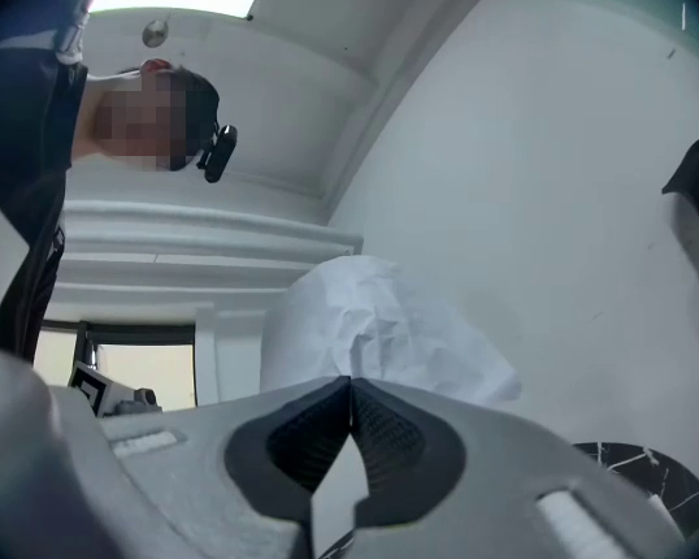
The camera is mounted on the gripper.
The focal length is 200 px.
<question>Guess how far point (179, 297) is from the lens. (in cm)</question>
<answer>approx. 101.8 centimeters</answer>
<question>If you stretched a string from point (282, 271) straight to point (202, 316), how long would it be? (in cm)</question>
<answer>approx. 63.5 centimeters</answer>
<question>point (202, 316) further from lens than point (189, 212)</question>
<answer>yes</answer>
<question>Length of the straight line joining point (437, 204) and point (179, 297)? (in cm)</question>
<answer>approx. 160.2 centimeters</answer>
<question>How far back from the lens is point (361, 248)? (in cm)</question>
<answer>approx. 141.0 centimeters</answer>
